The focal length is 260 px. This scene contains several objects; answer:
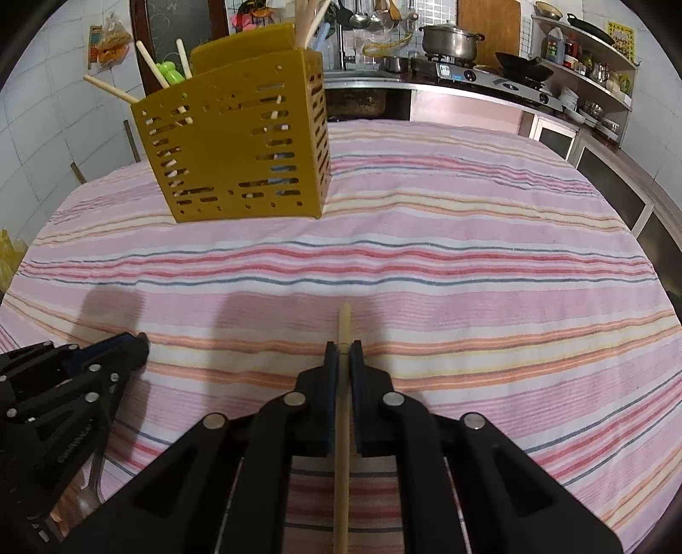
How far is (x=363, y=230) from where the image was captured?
18.5 cm

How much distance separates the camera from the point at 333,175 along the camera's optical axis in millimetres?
243

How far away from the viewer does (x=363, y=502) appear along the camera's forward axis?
0.272 ft

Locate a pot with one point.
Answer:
(449, 41)

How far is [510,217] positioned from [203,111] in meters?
0.262

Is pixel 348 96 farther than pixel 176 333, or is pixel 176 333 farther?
pixel 348 96

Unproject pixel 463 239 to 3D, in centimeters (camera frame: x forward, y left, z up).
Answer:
(17.7, -8.9, 3.0)

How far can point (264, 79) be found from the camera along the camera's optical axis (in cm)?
12.6

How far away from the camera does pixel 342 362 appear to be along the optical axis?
0.402ft

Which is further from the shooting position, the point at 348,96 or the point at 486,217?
the point at 348,96

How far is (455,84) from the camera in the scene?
0.737 metres

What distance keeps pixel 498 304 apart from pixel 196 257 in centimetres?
21.5

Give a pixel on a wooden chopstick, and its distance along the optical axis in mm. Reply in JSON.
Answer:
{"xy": [343, 323], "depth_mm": 137}

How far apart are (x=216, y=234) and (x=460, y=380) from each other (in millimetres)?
202

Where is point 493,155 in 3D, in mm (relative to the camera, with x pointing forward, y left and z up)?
(271, -196, 161)

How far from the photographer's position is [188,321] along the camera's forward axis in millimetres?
145

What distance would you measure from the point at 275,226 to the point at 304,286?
66 millimetres

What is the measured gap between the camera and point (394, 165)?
0.247 m

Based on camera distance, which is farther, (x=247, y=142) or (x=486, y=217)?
(x=486, y=217)

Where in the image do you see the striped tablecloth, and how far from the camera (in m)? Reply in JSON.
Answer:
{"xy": [469, 264], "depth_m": 0.162}
